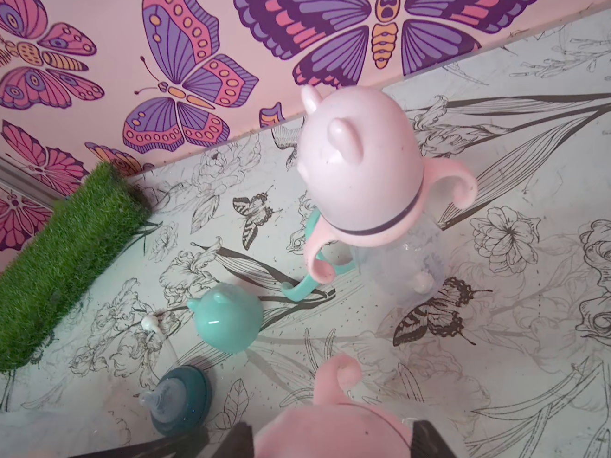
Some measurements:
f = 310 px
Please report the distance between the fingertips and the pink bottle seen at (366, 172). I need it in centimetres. about 10.8cm
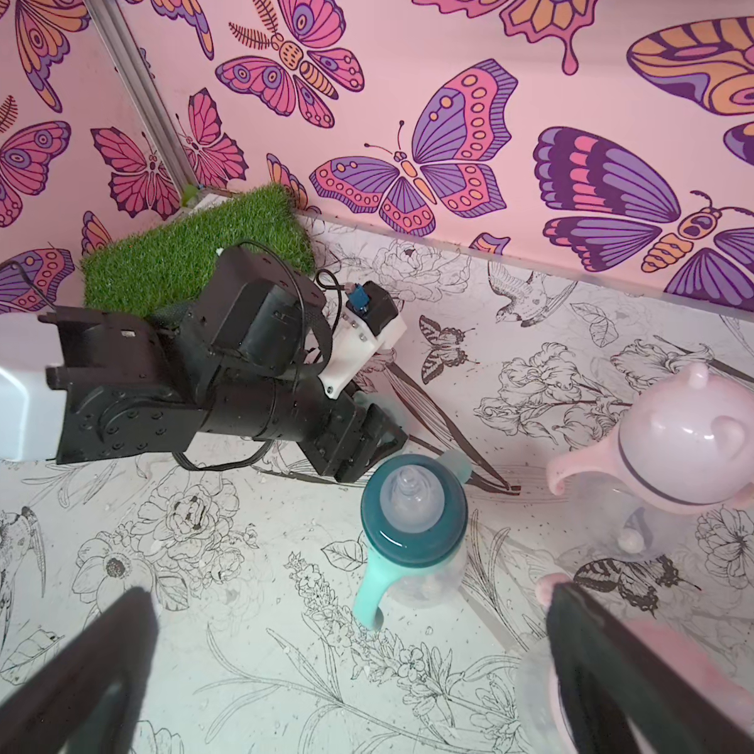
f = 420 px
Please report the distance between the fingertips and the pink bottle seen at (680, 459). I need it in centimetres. about 23.4cm
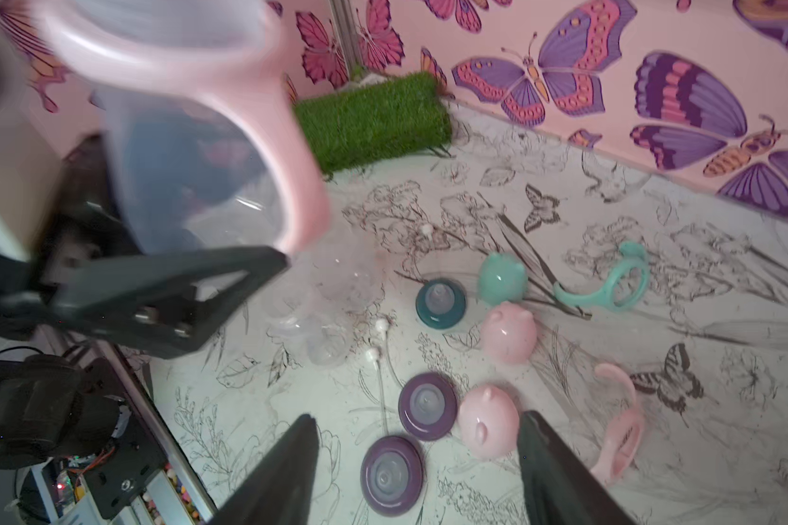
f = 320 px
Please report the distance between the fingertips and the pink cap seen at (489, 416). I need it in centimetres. about 27.0cm
